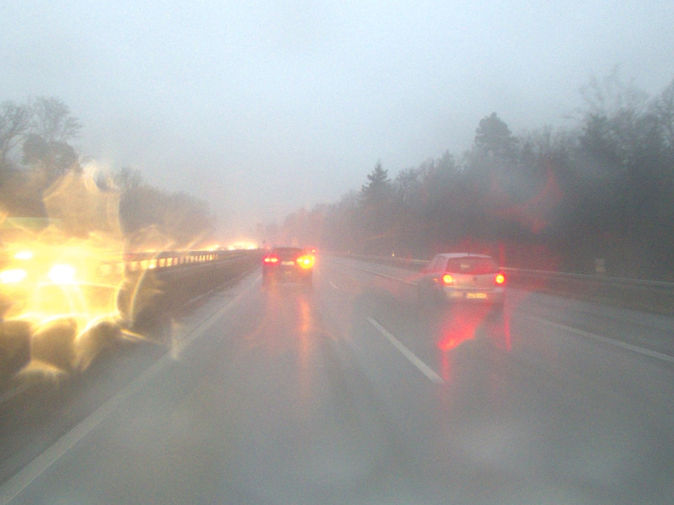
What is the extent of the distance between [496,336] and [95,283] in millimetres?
8594

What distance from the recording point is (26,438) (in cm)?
583

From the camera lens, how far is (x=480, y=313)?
16207mm

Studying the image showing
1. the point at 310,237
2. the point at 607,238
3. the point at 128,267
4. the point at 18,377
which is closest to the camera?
the point at 18,377

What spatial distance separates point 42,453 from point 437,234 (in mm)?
11856

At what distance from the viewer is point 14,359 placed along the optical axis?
803 centimetres

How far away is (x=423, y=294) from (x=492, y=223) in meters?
2.14

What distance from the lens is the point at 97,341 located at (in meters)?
9.63

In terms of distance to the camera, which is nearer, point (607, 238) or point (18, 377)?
point (18, 377)

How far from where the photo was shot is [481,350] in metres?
16.2

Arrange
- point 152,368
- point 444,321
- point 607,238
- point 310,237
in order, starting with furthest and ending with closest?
point 310,237 → point 607,238 → point 444,321 → point 152,368

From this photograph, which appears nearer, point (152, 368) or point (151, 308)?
point (152, 368)

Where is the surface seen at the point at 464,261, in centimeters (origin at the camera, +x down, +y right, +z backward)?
(19, 281, -1641)

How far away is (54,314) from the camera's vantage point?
10307 mm

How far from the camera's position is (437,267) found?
16.4 metres

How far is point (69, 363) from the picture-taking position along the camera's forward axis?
810cm

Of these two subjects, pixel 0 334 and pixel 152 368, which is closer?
pixel 0 334

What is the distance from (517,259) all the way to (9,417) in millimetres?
12147

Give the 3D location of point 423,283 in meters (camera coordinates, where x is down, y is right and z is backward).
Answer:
(0.65, 1.92, -16.46)

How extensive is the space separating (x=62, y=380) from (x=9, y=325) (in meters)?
1.16

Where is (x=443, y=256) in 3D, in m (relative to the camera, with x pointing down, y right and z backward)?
(0.08, 2.35, -16.35)

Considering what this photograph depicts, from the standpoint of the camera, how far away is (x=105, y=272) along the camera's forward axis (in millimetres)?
15034

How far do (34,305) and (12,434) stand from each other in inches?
191
